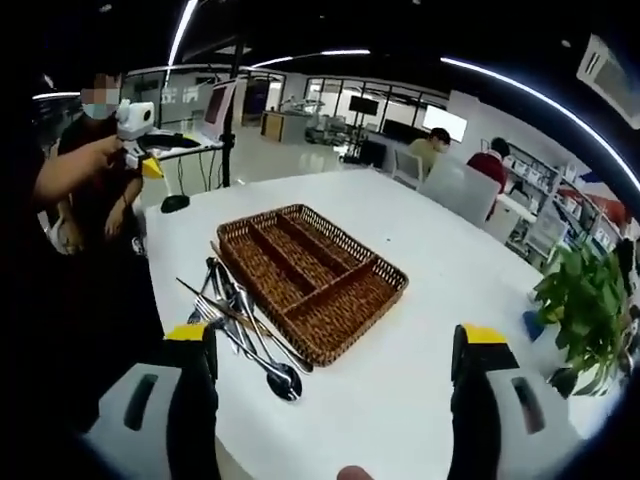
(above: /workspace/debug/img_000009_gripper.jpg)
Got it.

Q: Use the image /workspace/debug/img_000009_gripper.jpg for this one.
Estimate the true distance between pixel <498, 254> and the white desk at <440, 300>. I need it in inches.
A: 21.7 inches
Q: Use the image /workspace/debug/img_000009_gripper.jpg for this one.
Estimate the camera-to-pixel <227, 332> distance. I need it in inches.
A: Estimated at 11.1 inches.
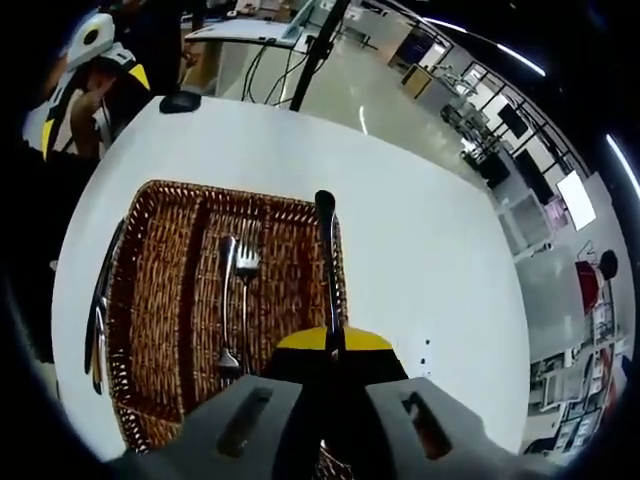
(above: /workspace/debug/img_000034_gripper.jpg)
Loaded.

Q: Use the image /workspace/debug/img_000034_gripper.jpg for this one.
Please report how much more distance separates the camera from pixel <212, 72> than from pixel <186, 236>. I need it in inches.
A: Pixel <212, 72> is 41.4 inches farther back.
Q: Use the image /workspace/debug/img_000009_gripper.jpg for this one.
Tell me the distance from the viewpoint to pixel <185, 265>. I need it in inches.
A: I'd estimate 14.4 inches.
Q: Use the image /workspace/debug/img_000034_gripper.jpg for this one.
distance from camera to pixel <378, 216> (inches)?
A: It's roughly 14.2 inches from the lens.
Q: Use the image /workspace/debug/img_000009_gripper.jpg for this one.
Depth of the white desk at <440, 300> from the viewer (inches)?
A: Roughly 17.3 inches from the viewpoint.
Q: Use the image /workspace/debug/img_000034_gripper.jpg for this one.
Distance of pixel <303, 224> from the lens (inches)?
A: Roughly 11.2 inches from the viewpoint.
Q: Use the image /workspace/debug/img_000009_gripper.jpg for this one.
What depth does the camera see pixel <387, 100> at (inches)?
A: I'd say 185.2 inches.
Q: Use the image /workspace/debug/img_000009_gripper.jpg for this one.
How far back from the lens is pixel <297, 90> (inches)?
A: I'd estimate 205.1 inches.
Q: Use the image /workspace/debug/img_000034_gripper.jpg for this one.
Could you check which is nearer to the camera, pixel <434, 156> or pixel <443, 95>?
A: pixel <434, 156>
